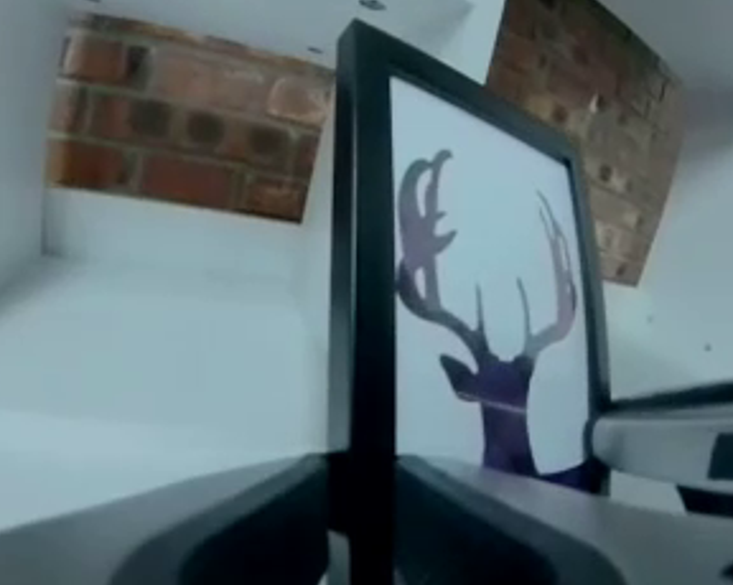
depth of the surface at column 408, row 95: 5 in
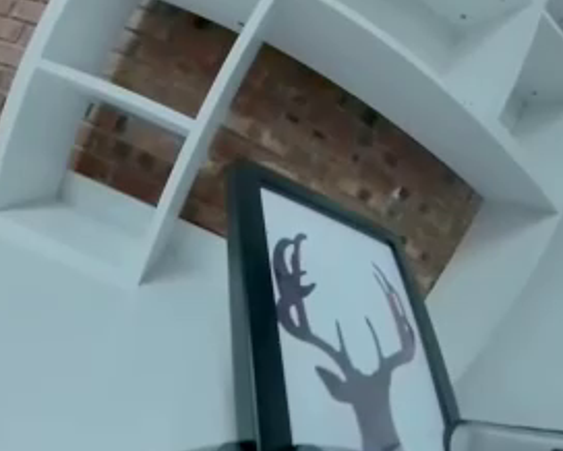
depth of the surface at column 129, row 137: 27 in
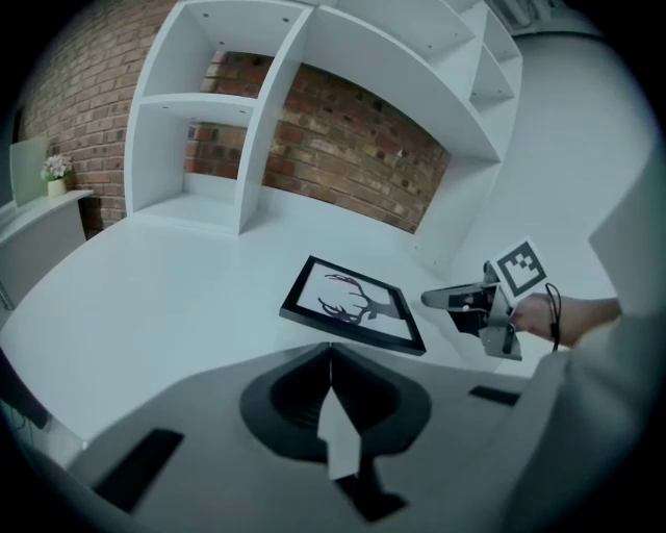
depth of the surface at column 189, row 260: 7 in
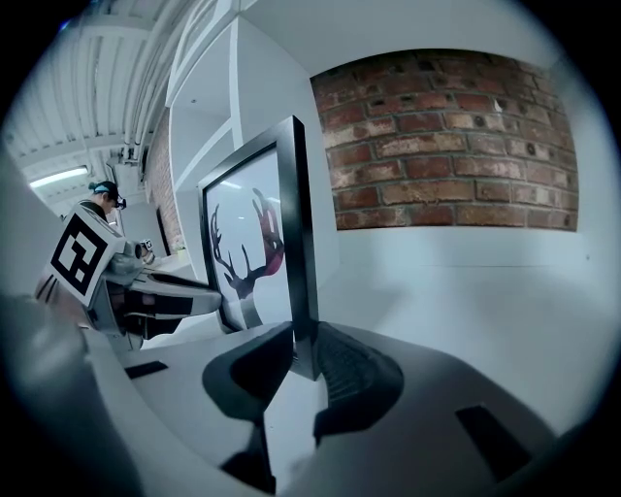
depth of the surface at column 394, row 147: 11 in
